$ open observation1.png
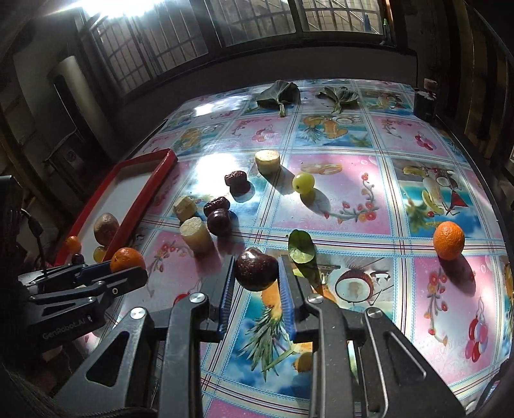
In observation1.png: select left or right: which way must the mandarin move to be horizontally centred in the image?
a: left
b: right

b: right

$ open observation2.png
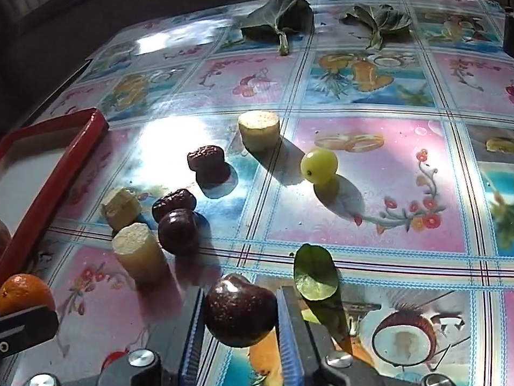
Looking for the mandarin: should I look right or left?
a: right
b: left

b: left

